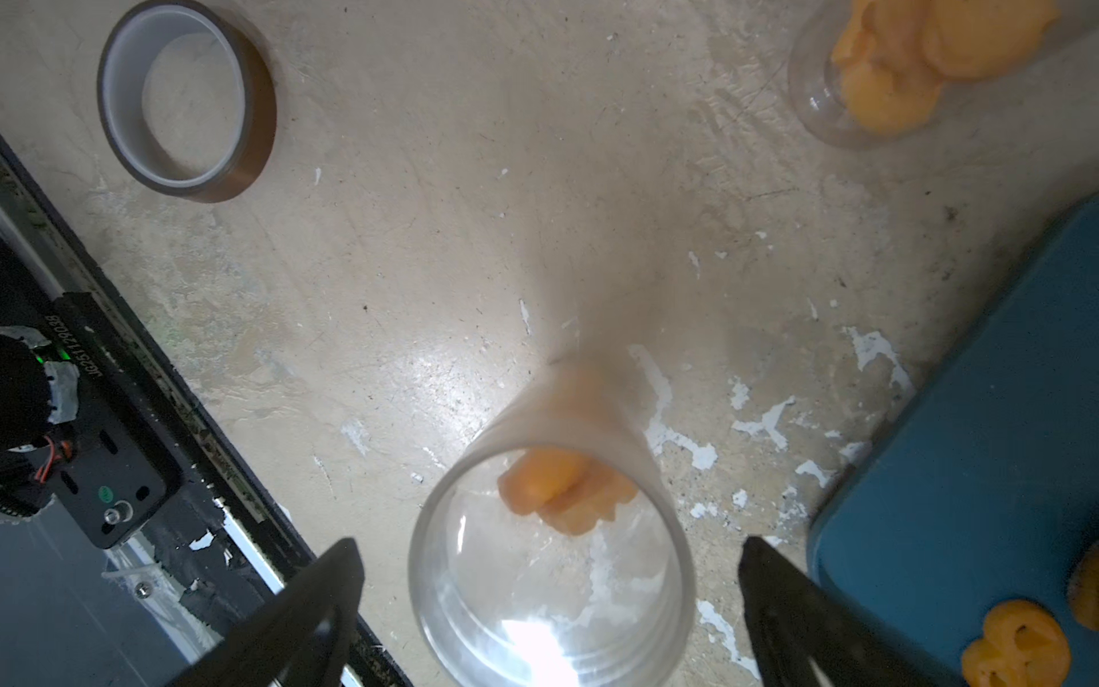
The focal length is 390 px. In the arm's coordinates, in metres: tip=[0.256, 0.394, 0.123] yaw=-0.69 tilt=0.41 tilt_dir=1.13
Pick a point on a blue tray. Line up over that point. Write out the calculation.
Blue tray: at (980, 417)
Where the gripper would land: (571, 429)
Offset right in the picture ≈ 0.189 m
Offset up in the picture ≈ 0.015 m
Picture right, in the arm's axes = (cos(yaw), sin(yaw)) = (cos(-0.69), sin(-0.69)) = (0.771, -0.637)
Picture up, in the arm's axes = (-sin(yaw), cos(yaw)) = (0.637, 0.771)
Move = offset right · picture right + offset up · picture up = 0.189 · (0.771, -0.637) + 0.015 · (0.637, 0.771) = (0.155, -0.109) m
Goal = tip + move = (0.256, 0.394) + (0.155, -0.109) = (0.411, 0.285) m
Distance to move = √(0.155² + (-0.109)²) = 0.189 m
Lined up already (within 0.02 m)? 0.189 ≥ 0.02, so no
